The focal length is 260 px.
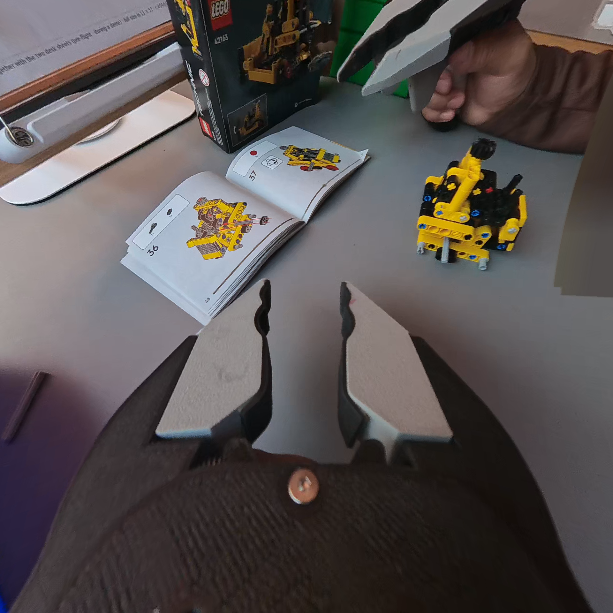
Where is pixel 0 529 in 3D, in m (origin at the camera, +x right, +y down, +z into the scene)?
(-0.155, 0.113, 0.130)

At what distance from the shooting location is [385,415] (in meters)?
0.067

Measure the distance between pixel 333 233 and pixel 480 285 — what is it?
4.83 inches

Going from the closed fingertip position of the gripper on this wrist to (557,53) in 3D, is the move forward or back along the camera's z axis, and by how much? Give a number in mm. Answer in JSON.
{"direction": "forward", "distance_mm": 77}

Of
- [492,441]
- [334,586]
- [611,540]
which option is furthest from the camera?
[611,540]

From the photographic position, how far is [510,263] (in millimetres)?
207

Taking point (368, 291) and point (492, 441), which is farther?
point (368, 291)

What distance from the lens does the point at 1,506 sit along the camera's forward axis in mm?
135

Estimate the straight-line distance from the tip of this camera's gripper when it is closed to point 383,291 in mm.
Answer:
73

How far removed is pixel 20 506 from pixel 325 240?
246mm

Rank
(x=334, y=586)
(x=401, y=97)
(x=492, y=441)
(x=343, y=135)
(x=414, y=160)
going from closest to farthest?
1. (x=334, y=586)
2. (x=492, y=441)
3. (x=414, y=160)
4. (x=343, y=135)
5. (x=401, y=97)

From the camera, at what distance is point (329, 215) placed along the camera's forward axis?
0.234 m

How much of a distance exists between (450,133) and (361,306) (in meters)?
0.299

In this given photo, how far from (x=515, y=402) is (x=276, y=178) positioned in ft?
0.819

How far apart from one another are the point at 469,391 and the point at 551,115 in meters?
0.331

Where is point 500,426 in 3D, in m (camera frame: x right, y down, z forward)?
(0.048, 0.030, 0.064)

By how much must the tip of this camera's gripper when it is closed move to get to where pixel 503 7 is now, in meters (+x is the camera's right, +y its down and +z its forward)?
(0.132, -0.186, 0.020)

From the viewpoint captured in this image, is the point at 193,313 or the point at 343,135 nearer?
the point at 193,313

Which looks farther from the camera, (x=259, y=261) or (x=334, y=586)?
(x=259, y=261)

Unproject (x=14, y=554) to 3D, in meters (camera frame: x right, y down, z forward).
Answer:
(-0.143, 0.121, 0.126)

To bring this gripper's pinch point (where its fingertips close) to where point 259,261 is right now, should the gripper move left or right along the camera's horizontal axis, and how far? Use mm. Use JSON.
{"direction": "left", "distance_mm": 36}

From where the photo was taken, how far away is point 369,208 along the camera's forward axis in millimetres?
237

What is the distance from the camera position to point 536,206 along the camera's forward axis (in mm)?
236

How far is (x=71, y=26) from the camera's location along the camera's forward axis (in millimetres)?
186

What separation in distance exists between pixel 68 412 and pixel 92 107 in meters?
0.213

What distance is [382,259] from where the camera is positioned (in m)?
0.210

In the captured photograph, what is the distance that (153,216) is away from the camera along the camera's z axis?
0.213m
